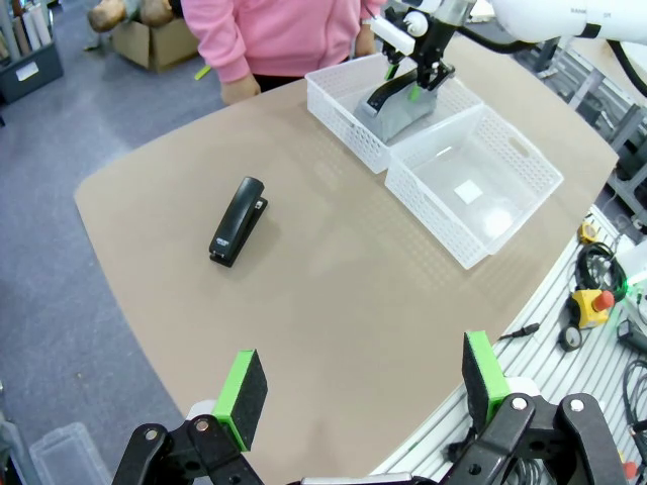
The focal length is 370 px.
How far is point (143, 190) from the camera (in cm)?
51.7
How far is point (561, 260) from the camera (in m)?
0.754
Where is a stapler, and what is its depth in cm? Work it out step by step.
Position in the image: (238, 221)
Opposite edges: (218, 262), (260, 181)
Apparent size = sqrt((260 - 218)^2 + (262 - 181)^2) = 91 px
True size ≈ 12.0 cm
Distance = focal length * true size / apparent size = 370 * 12.0 / 91 = 48.8 cm
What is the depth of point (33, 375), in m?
1.077
